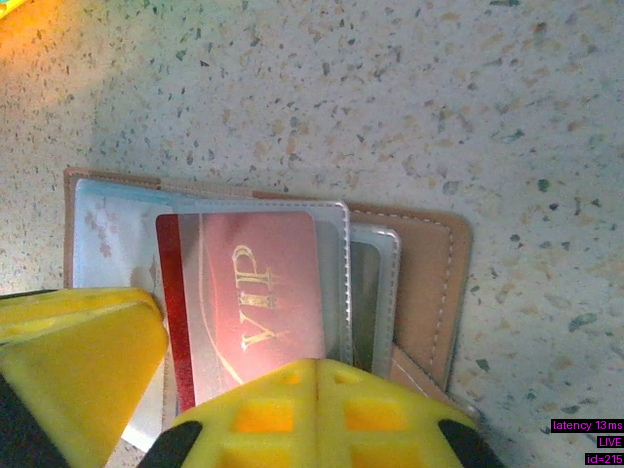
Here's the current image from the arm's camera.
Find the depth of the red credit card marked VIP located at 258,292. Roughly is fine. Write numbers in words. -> Ten centimetres.
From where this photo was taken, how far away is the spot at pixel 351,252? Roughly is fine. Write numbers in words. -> Nine centimetres.
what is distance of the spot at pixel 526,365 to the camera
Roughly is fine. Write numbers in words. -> Eight centimetres.
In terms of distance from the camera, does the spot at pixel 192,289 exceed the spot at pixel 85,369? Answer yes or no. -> Yes.
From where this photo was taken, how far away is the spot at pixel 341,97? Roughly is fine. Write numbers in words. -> Ten centimetres.
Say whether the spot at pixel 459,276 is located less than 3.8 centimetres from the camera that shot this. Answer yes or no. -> No.
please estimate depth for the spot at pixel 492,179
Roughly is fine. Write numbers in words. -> Eight centimetres.
